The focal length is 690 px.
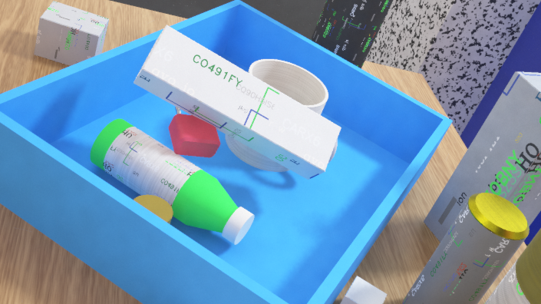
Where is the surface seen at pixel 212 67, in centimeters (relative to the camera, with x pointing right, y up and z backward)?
(-5.0, 7.3, -59.6)

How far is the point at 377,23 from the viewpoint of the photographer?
2.763ft

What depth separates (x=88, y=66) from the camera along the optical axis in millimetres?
619

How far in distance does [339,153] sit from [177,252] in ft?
1.10

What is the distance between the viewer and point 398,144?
31.91 inches

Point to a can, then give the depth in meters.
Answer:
[466,262], 0.541 meters

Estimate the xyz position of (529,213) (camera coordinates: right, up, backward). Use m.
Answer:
(0.260, -0.061, -0.680)

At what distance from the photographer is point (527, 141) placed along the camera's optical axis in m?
0.62

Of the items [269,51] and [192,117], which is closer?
[192,117]

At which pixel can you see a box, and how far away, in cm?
(70, 34), 72.5 cm

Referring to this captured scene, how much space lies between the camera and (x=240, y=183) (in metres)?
0.68

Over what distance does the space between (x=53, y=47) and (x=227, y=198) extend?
0.936 feet

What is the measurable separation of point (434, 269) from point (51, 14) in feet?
1.53

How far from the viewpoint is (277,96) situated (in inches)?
24.21

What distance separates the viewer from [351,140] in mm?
813

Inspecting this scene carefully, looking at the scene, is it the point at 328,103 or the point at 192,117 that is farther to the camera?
the point at 328,103

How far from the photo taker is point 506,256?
53.3cm

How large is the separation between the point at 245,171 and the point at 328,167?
0.10 meters
